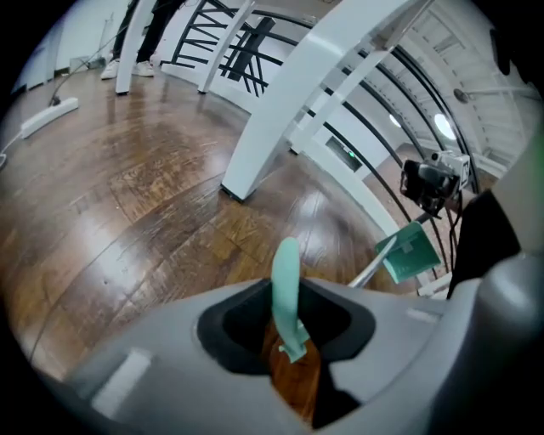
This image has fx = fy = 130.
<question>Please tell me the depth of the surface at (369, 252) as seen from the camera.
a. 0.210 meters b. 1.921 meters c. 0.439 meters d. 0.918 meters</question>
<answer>c.</answer>
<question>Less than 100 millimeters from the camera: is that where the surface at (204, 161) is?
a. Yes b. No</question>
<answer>b.</answer>
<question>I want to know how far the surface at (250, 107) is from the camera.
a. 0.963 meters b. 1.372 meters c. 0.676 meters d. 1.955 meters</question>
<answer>c.</answer>
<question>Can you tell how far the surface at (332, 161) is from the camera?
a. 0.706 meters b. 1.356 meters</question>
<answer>a.</answer>
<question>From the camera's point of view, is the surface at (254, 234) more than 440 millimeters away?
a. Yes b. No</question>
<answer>b.</answer>
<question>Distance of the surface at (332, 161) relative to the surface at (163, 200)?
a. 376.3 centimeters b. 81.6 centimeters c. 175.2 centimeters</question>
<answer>b.</answer>
